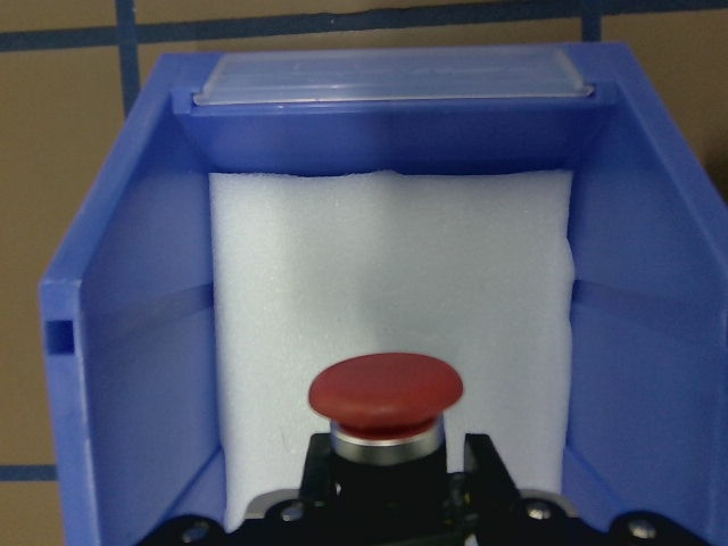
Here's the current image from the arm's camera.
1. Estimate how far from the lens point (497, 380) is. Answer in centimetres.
around 25.6 centimetres
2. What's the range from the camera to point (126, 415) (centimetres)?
around 17.6 centimetres
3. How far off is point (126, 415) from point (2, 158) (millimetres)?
around 193 millimetres
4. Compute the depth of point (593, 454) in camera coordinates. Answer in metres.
around 0.230 metres
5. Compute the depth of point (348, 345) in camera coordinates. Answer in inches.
around 10.1 inches
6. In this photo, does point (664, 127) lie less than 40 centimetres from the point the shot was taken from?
yep
